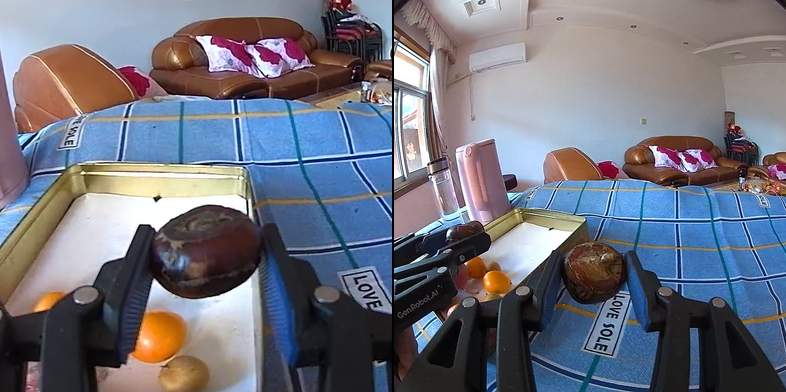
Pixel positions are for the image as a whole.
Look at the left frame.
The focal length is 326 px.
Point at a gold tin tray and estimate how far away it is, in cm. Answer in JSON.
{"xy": [157, 172], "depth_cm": 33.9}
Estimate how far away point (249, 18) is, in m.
3.057
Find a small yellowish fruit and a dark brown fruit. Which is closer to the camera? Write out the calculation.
Small yellowish fruit: at (185, 375), depth ≈ 15.0 cm
Dark brown fruit: at (206, 251), depth ≈ 9.6 cm
Compare the depths: 9.6 < 15.0
Closer to the camera: dark brown fruit
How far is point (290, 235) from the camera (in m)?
0.299
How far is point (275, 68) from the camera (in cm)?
261.2
